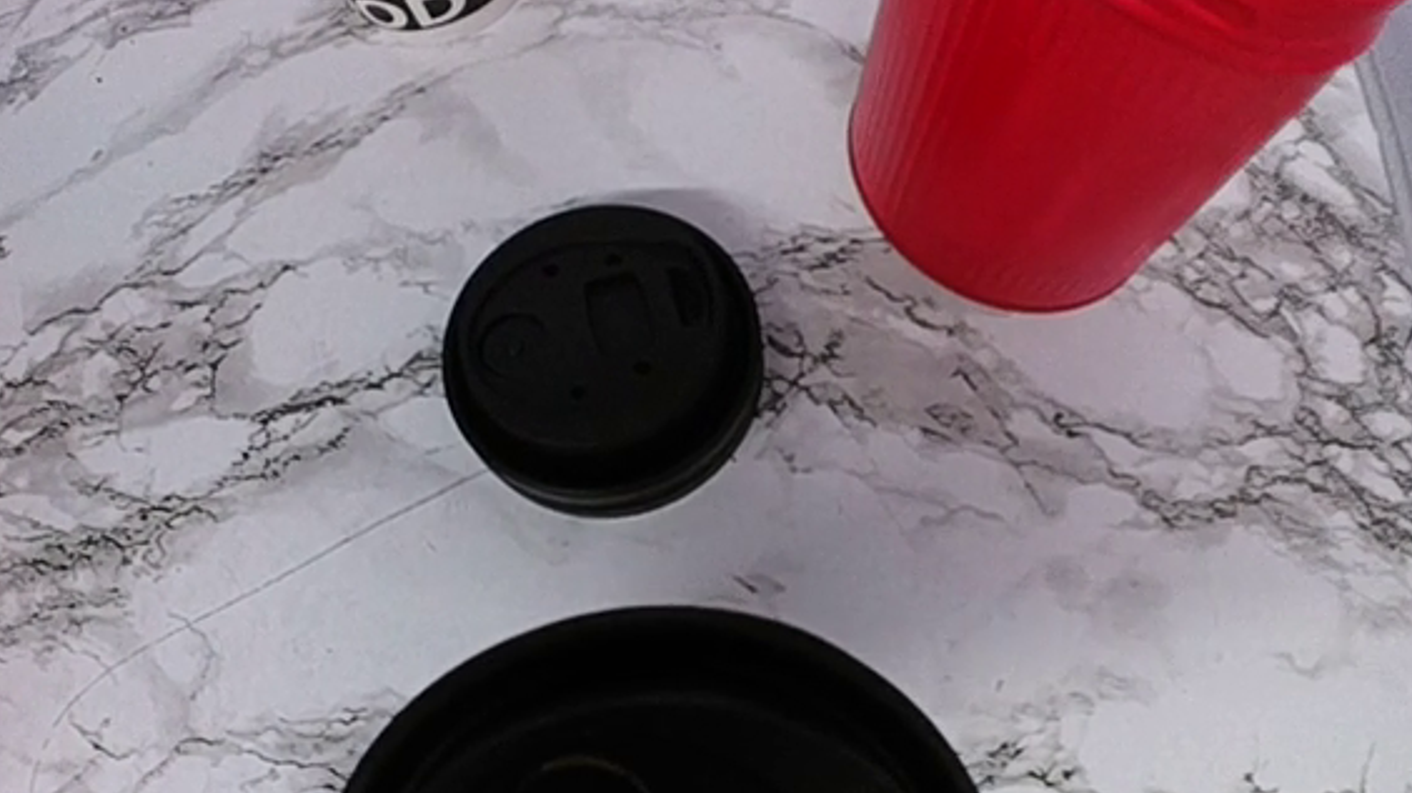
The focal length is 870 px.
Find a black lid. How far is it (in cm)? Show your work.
Location: (604, 336)
Edges: (447, 375), (759, 347)
Size in pixels = sqrt((759 - 447)^2 + (375 - 347)^2) = 313 px
Actual size: about 8.5 cm
Depth = focal length * actual size / size in pixels = 870 * 8.5 / 313 = 23.6 cm
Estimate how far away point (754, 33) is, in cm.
25.6
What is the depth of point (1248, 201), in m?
0.24
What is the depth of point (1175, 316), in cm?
23.4
